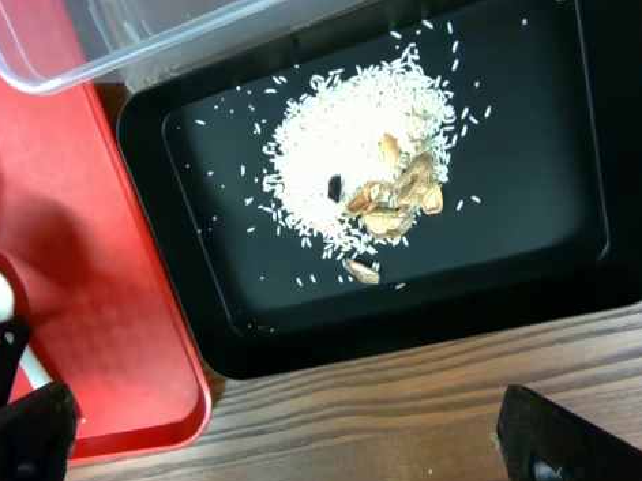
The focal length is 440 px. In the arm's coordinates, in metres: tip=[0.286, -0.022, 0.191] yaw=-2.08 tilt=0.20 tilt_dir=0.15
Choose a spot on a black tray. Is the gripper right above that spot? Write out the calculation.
Black tray: pixel (552, 252)
Where the gripper would land: (325, 217)
Error right in the picture ≈ 0.139 m
Error up in the picture ≈ -0.017 m
Picture right, in the arm's axes = (cos(yaw), sin(yaw)) = (cos(-2.08), sin(-2.08)) = (-0.487, -0.873)
Picture up, in the arm's axes = (-sin(yaw), cos(yaw)) = (0.873, -0.487)
Move = error right × picture right + error up × picture up = 0.139 × (-0.487, -0.873) + (-0.017) × (0.873, -0.487) = (-0.083, -0.113) m
Goal = tip + move = (0.286, -0.022) + (-0.083, -0.113) = (0.203, -0.135) m
Length of the move = √((-0.083)² + (-0.113)²) = 0.140 m
Lined up (within 0.02 m)? 0.140 ≥ 0.02, so no
